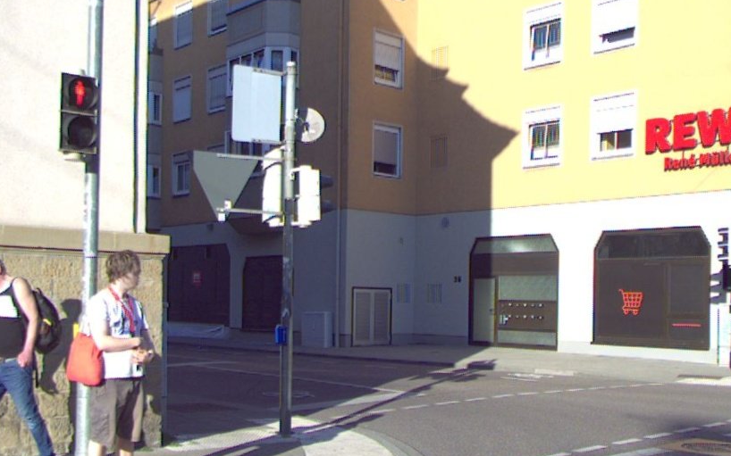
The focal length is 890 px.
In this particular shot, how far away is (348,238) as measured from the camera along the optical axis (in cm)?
2683

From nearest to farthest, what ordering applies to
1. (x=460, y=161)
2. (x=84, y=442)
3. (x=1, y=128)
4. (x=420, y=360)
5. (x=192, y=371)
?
(x=84, y=442) → (x=1, y=128) → (x=192, y=371) → (x=420, y=360) → (x=460, y=161)

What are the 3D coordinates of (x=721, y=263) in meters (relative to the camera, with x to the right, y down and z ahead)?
(8.52, 0.85, 21.50)

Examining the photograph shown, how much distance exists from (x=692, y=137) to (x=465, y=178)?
7276 millimetres

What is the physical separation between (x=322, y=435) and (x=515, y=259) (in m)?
17.0

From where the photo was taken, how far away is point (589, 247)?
24153 mm

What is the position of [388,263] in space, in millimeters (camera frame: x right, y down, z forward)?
(717, 1114, 27944)

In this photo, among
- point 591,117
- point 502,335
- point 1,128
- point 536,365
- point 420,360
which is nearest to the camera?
point 1,128

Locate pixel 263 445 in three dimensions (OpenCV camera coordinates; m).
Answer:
(-1.03, 2.11, 8.75)

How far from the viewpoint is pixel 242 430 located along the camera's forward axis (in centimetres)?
971

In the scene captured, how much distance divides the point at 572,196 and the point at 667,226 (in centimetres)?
285

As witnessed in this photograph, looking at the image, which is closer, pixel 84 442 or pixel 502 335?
pixel 84 442

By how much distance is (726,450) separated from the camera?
8977 millimetres

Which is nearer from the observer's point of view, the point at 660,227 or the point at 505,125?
the point at 660,227

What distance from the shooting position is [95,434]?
20.2 ft

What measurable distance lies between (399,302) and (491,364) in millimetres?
7408

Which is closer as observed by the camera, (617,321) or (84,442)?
(84,442)

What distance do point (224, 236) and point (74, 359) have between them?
2561 centimetres

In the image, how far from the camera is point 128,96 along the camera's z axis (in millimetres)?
8643

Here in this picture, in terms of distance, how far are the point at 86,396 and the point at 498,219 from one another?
21.1 meters

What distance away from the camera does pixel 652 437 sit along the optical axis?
9777mm

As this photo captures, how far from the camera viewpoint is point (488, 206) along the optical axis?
26.8 m

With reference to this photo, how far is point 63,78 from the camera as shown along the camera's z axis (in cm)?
633
